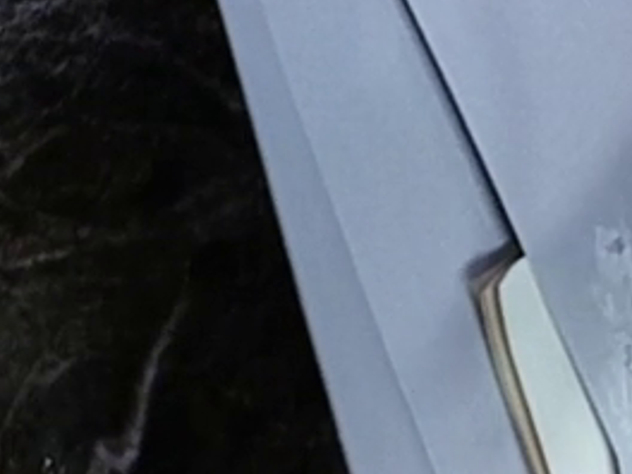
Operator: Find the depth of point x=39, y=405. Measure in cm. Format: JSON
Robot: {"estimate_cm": 8.6}
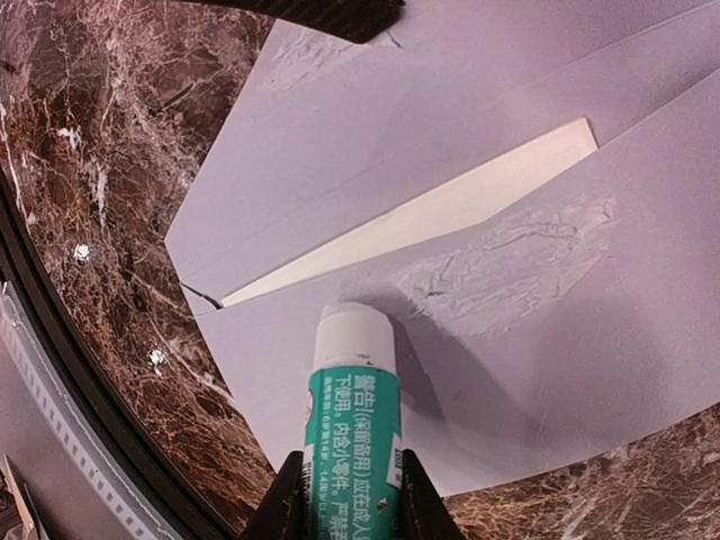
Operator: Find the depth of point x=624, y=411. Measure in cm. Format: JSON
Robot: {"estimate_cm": 9.2}
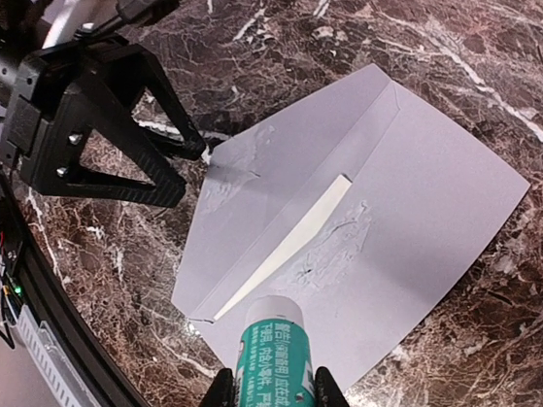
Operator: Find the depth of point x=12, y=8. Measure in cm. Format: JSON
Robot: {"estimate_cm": 12.7}
